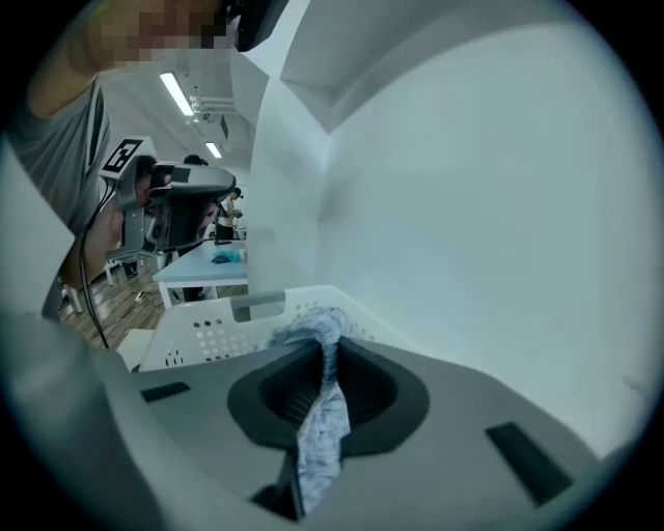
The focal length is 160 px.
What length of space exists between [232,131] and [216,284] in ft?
13.827

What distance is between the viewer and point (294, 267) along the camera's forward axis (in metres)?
0.446

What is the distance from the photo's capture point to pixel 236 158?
3617mm

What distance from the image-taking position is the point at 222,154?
3.274 meters

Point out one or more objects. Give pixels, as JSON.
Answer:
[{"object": "checked cloth", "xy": [320, 426]}]

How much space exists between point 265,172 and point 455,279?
433mm

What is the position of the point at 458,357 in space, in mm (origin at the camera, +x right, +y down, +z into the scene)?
(121, 90, 113)

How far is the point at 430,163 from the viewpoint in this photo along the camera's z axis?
134 millimetres

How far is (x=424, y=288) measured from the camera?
153 mm

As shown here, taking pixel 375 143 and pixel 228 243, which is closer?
pixel 375 143

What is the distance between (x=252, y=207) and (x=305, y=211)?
0.138 m

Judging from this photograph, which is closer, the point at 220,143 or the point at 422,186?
the point at 422,186

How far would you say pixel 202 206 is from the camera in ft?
0.533

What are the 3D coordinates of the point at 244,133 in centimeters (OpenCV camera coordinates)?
(-217.0, -324.8, 291.3)

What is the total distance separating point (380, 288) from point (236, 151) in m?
5.405

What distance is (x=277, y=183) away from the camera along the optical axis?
14.34 inches

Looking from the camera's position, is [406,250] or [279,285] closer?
[406,250]

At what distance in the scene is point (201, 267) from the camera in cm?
79.9
